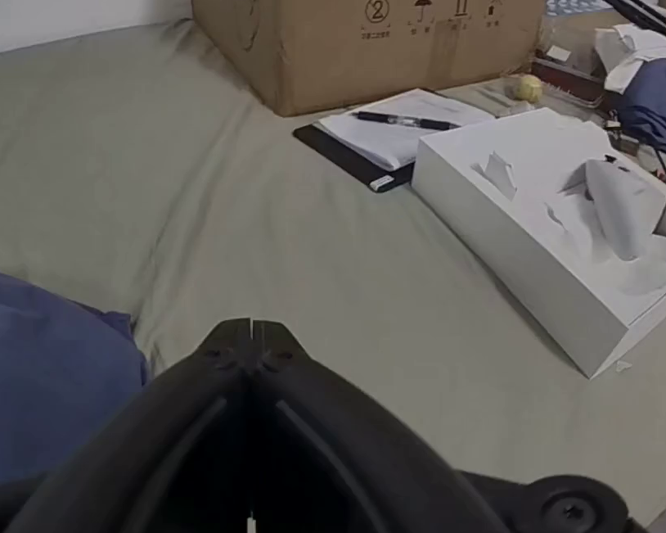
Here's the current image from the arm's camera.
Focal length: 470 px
the surface at (212, 366)–the surface at (178, 425) distance ... 2cm
Euclidean distance the surface at (488, 223) to the surface at (614, 190) ... 12cm
the surface at (614, 190) depth ... 38cm
the surface at (178, 425) z-depth ... 8cm
the surface at (212, 366) z distance from camera ... 9cm
larger camera distance the surface at (115, 222) or the surface at (426, 59) ... the surface at (426, 59)
the surface at (46, 204) observed depth ... 44cm
est. distance the surface at (426, 59) to the surface at (115, 222) ... 51cm
